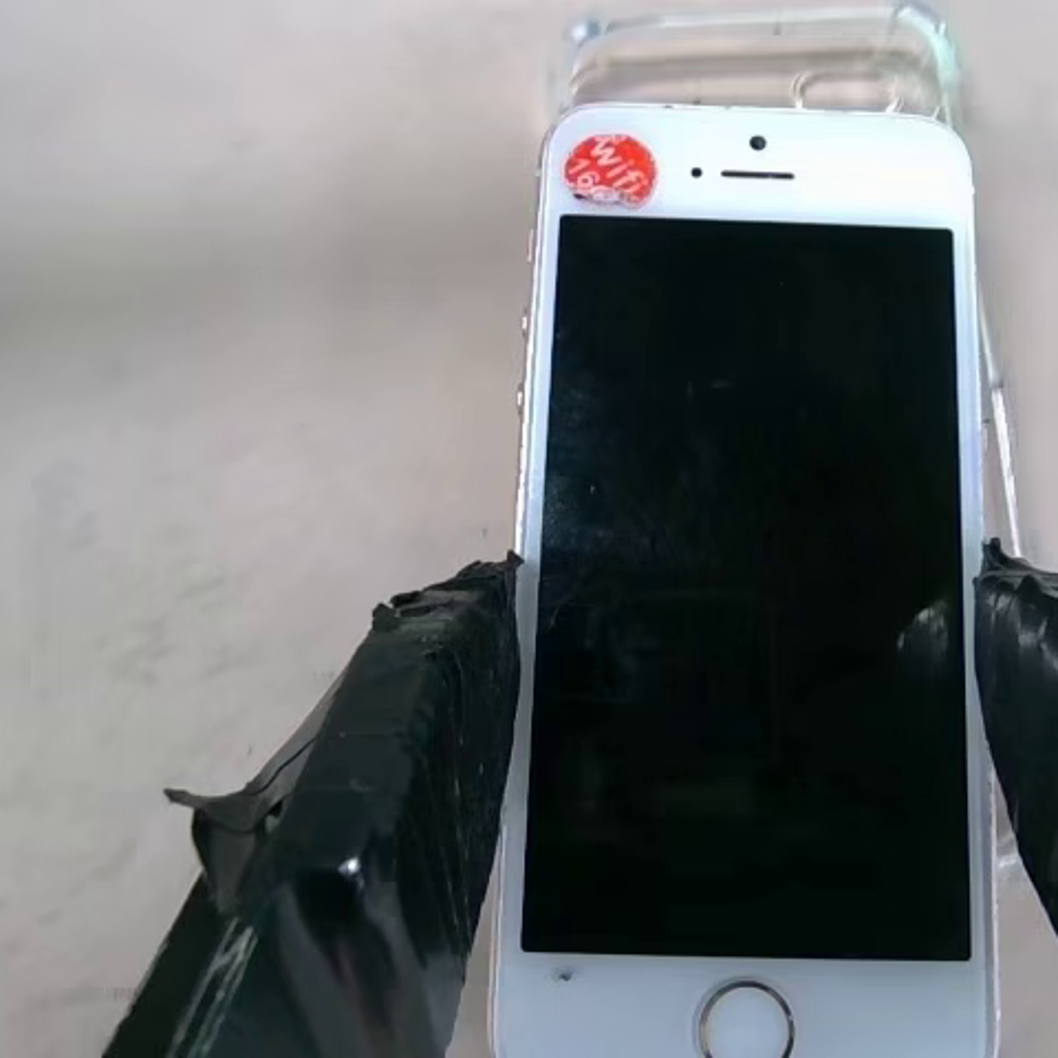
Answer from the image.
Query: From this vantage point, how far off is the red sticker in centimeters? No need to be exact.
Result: 11
